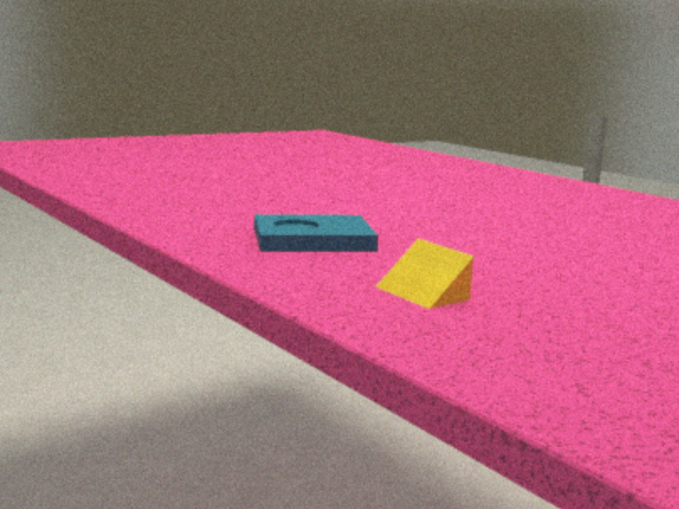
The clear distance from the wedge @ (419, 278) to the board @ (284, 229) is 0.096 m.
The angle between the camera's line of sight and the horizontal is 15°.
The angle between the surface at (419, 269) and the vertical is 51°.
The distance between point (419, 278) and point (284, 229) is 0.187 m.
